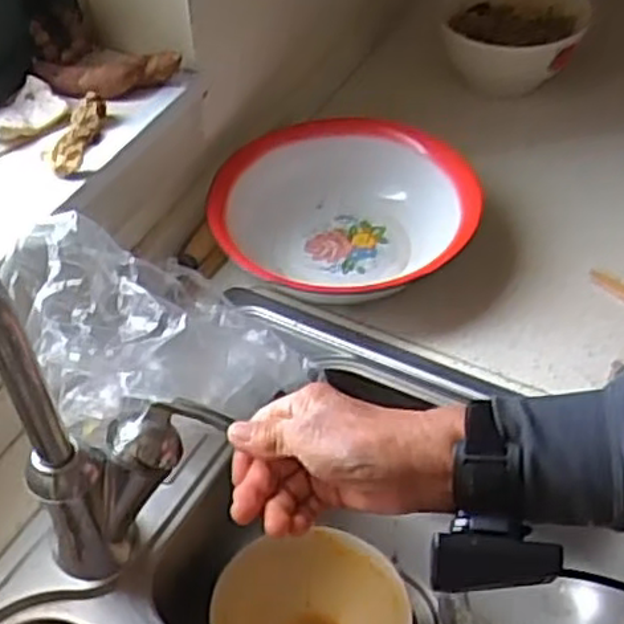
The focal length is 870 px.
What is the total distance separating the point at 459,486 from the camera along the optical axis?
478 millimetres

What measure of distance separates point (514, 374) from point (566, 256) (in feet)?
0.47

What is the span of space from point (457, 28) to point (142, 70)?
35.7cm

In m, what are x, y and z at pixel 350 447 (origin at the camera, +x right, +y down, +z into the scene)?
(0.022, 0.078, 0.494)

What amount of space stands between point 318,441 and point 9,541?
26.7cm

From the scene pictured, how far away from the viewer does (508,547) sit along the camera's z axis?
0.47 m

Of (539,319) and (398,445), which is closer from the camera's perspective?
(398,445)

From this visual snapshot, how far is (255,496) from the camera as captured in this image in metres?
0.54

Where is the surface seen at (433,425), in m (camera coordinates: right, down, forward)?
(0.068, 0.064, 0.488)

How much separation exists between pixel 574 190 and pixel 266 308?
31.2cm

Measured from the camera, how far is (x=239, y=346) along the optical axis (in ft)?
2.07

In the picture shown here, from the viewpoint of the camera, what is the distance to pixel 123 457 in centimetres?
55.5

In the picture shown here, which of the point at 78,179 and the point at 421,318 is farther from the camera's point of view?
the point at 421,318

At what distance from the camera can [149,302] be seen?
1.929ft

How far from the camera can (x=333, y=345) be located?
73.3 cm

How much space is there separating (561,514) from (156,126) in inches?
18.57

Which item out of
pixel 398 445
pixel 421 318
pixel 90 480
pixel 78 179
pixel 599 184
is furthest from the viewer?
pixel 599 184

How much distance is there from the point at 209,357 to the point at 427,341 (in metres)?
0.20

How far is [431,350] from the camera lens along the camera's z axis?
0.73 m

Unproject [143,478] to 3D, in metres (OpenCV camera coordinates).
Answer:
(-0.110, 0.110, 0.554)

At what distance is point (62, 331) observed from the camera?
22.34 inches

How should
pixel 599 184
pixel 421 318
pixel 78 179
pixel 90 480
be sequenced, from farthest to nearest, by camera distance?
pixel 599 184 → pixel 421 318 → pixel 78 179 → pixel 90 480

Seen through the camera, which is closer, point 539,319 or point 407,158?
point 539,319
